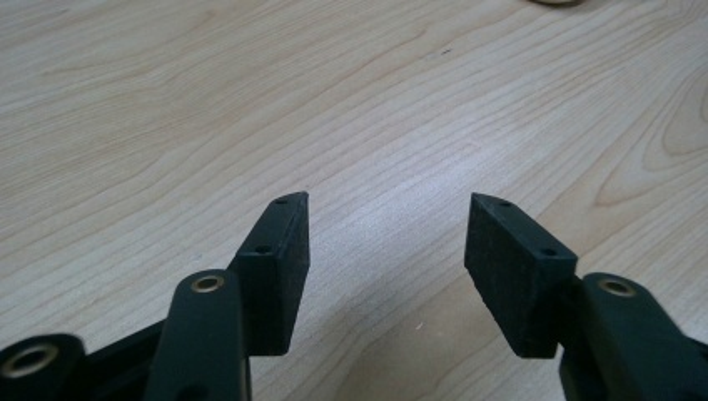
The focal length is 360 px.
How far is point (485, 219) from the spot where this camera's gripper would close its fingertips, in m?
0.033

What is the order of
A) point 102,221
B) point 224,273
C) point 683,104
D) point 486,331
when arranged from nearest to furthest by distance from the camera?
point 224,273, point 486,331, point 102,221, point 683,104

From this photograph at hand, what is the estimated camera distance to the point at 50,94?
189mm

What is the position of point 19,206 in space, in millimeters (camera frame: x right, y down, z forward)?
(-144, 2, 154)

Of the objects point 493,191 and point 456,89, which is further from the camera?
point 456,89

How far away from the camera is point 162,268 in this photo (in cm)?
13.8

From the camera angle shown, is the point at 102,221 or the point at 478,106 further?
the point at 478,106

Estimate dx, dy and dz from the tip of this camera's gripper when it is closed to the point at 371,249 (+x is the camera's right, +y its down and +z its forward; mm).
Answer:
(-3, 11, 26)

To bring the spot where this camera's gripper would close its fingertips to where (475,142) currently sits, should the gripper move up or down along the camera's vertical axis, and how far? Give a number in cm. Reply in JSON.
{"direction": "up", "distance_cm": 3.4}

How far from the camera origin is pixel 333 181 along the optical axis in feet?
0.513

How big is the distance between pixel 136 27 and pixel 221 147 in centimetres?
11.7

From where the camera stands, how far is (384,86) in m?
0.185

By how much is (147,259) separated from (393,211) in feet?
0.323

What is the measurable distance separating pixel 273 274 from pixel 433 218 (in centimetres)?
8.9

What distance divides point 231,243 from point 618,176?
16.4cm

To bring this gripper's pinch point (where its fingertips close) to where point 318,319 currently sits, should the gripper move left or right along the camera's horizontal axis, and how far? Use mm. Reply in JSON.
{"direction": "left", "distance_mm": 22}

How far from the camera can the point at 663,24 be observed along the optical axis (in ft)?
0.667

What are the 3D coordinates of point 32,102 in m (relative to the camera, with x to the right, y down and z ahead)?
(-0.166, -0.051, 0.186)

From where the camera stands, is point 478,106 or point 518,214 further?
point 478,106

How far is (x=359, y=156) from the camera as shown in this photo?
163 millimetres

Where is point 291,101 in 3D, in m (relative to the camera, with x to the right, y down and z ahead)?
(-0.031, -0.050, 0.181)

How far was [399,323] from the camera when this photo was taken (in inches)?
4.95

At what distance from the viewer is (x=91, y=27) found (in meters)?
0.217

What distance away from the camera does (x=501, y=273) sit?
0.270 ft

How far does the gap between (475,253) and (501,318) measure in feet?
0.061

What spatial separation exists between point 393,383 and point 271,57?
0.171 metres

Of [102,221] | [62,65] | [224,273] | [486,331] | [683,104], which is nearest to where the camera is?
[224,273]
